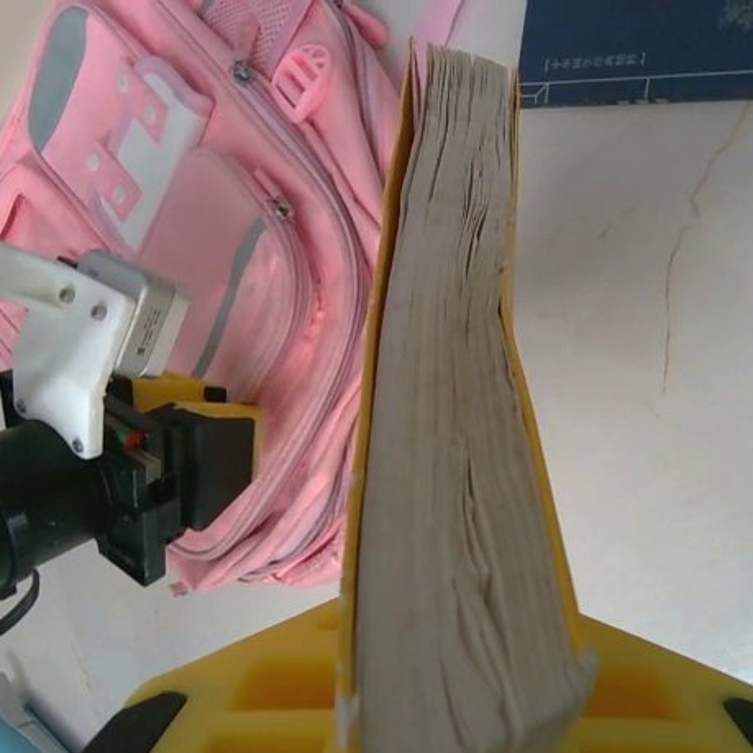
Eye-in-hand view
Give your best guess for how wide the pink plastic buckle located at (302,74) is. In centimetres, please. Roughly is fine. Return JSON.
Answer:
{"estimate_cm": 4}
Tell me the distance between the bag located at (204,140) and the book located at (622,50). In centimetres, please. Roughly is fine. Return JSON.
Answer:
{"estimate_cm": 24}
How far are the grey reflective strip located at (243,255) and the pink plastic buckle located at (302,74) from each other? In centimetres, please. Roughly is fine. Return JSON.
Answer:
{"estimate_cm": 10}
